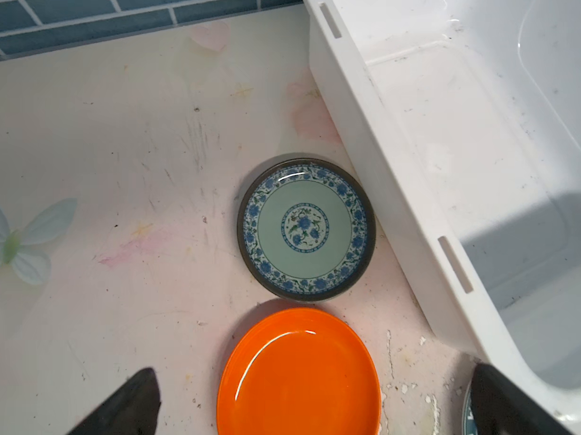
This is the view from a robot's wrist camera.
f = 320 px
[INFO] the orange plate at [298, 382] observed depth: 0.312 m
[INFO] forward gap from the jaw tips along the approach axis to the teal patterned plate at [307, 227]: 0.247 m
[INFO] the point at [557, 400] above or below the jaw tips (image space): Below
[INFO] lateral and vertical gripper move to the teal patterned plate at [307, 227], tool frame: Left: 0.003 m and down: 0.105 m
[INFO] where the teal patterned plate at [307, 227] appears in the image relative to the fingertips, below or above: Above
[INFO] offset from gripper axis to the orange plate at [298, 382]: Left: 0.012 m and down: 0.205 m
